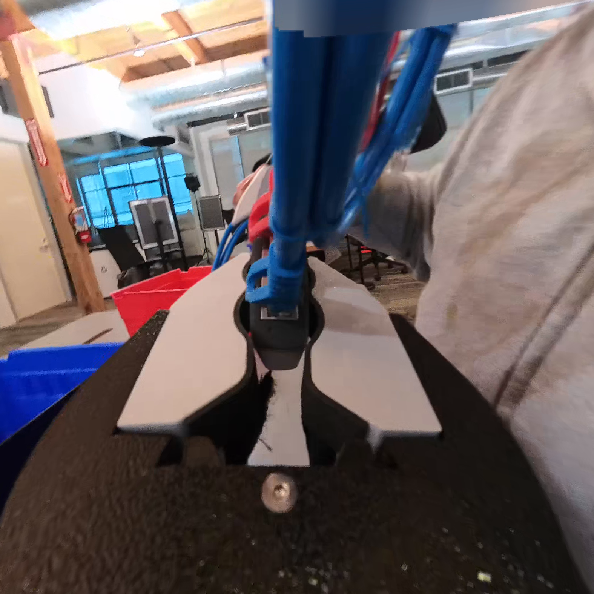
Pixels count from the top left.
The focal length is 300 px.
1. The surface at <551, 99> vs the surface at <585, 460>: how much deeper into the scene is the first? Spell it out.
fifty-five millimetres
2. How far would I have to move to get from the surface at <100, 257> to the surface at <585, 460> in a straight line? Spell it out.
five thousand one hundred millimetres
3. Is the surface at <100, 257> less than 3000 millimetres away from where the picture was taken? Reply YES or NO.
NO
